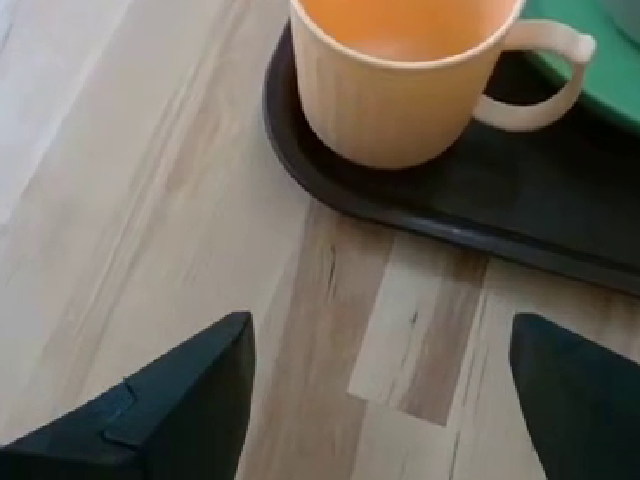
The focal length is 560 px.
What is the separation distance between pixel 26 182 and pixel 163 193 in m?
0.068

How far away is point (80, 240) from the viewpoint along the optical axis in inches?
10.56

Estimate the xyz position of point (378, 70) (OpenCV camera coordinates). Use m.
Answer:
(0.020, -0.058, 0.191)

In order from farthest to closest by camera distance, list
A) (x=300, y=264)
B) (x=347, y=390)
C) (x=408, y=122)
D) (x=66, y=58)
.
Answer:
(x=66, y=58) > (x=300, y=264) > (x=347, y=390) > (x=408, y=122)

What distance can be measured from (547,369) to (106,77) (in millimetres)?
278

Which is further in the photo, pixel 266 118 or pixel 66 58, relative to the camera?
pixel 66 58

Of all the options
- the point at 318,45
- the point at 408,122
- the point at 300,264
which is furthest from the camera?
the point at 300,264

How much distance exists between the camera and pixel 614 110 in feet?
0.798

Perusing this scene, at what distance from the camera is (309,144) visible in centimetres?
26.9

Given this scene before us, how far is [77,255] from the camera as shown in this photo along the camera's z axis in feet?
0.871

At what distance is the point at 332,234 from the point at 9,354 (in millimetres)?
153

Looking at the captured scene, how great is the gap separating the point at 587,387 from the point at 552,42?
166 mm

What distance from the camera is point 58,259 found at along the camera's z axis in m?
0.266

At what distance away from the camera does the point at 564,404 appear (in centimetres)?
8.5

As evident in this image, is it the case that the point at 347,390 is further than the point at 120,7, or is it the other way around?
the point at 120,7

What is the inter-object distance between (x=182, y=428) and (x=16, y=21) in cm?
32.0

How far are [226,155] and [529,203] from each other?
0.149 m

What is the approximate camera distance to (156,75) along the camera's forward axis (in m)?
0.299

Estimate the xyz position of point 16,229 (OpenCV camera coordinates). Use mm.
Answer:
(-144, -5, 271)

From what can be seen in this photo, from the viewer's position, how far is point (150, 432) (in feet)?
0.205

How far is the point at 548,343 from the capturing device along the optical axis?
0.089 m

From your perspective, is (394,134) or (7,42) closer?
(394,134)

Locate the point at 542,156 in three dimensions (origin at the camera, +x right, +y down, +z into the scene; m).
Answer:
(0.109, -0.041, 0.272)
